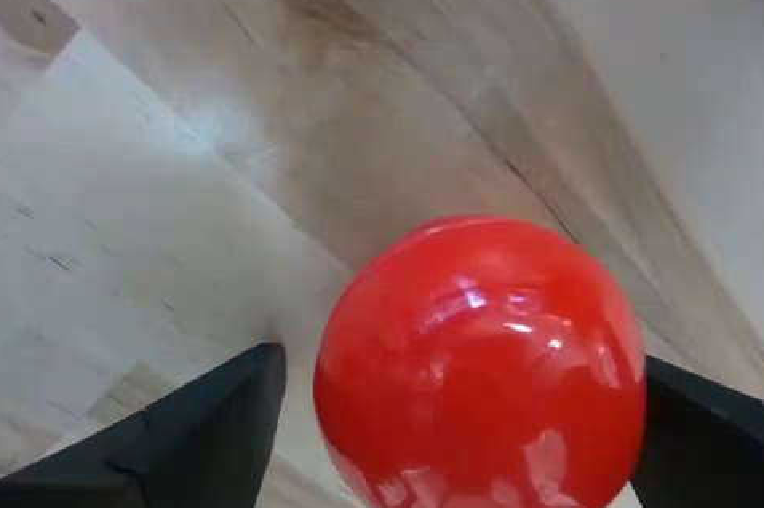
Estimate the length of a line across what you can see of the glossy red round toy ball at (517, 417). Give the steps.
True span ≈ 5.1 cm
Edge pixels: (366, 266), (605, 506)
Apparent span = √((605 − 366)² + (506 − 266)²) = 339 px
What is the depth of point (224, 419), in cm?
7.6
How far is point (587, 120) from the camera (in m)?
0.096
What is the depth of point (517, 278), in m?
0.072
